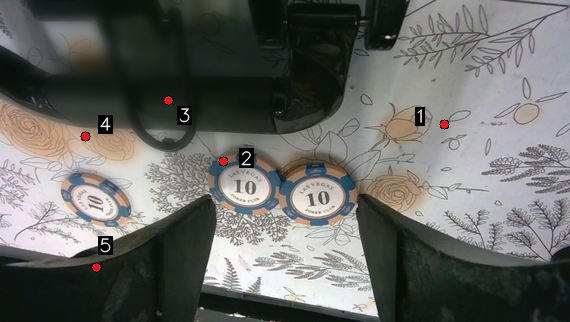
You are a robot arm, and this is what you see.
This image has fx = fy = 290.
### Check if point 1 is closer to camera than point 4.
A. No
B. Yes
B

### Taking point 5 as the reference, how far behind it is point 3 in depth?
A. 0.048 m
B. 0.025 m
A

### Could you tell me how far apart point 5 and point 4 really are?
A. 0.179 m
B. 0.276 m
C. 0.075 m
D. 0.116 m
D

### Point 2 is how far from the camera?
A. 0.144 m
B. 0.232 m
A

